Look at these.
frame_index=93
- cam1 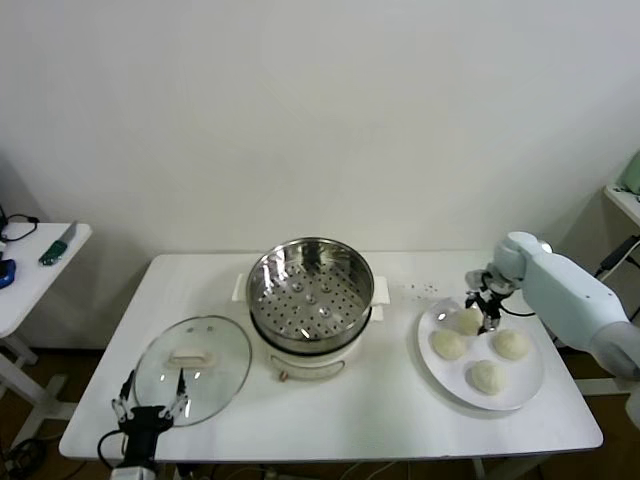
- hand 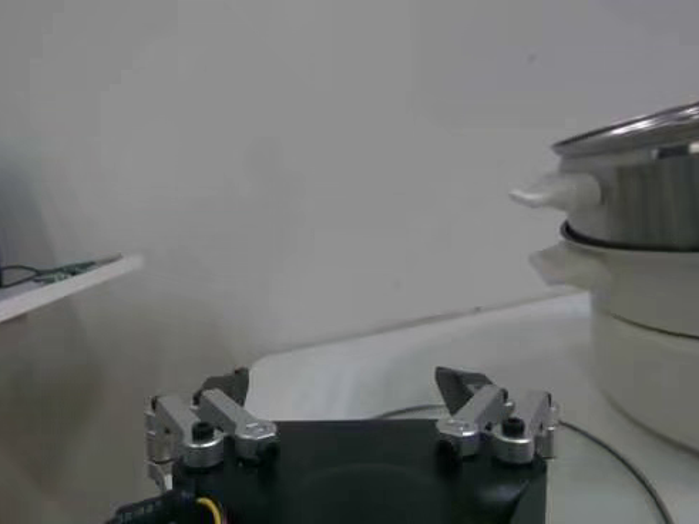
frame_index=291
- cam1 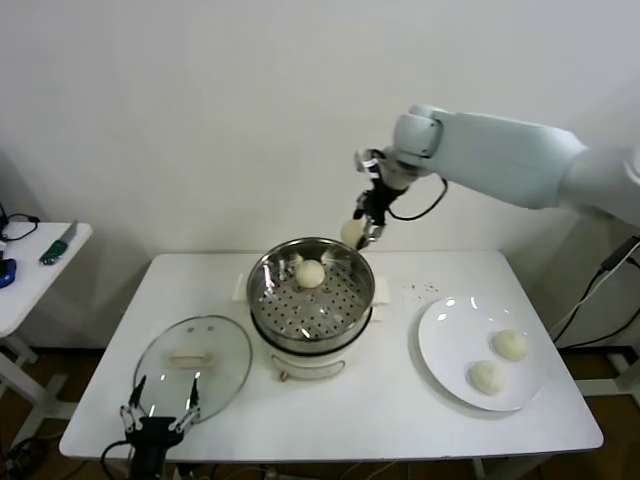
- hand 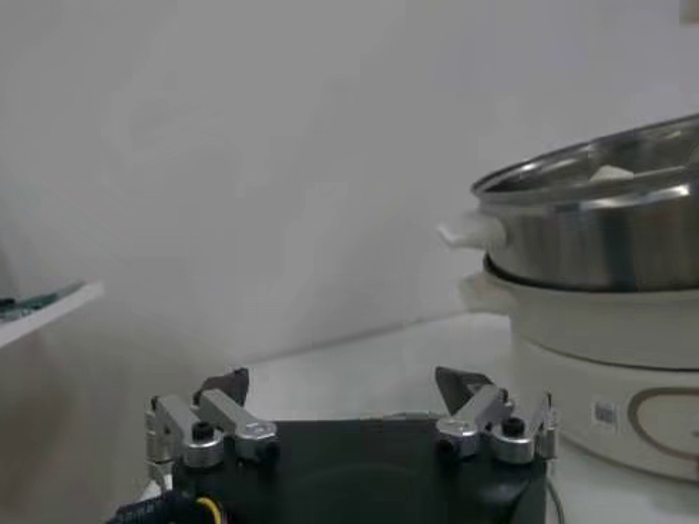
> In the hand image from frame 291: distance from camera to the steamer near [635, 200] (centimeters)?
28.4 cm.
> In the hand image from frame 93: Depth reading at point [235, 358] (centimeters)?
75.7 cm.
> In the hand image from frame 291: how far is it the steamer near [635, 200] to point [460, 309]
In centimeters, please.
47.7 cm.
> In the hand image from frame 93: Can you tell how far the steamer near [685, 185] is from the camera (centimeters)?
27.2 cm.
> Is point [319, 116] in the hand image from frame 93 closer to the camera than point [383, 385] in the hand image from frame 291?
No.
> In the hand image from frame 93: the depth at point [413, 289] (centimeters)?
70.6 cm.
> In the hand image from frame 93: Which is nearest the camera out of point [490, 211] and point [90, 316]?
Point [490, 211].
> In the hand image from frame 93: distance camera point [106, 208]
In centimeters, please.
73.7 cm.
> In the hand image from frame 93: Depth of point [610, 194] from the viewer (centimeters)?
31.9 cm.
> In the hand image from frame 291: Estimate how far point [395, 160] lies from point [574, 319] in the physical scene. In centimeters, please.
41.7 cm.
